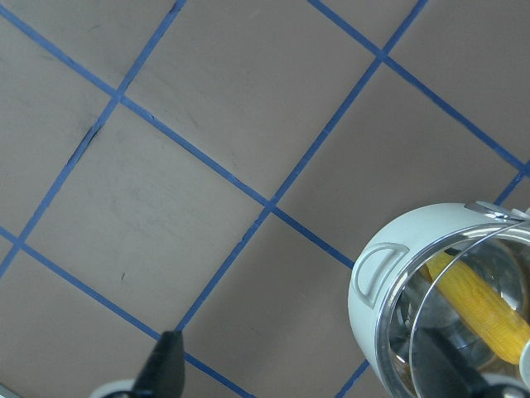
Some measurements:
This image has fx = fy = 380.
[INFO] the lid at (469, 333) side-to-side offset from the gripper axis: right 0.239 metres
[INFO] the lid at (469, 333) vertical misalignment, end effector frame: down 0.141 metres
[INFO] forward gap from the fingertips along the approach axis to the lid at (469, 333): 0.301 metres
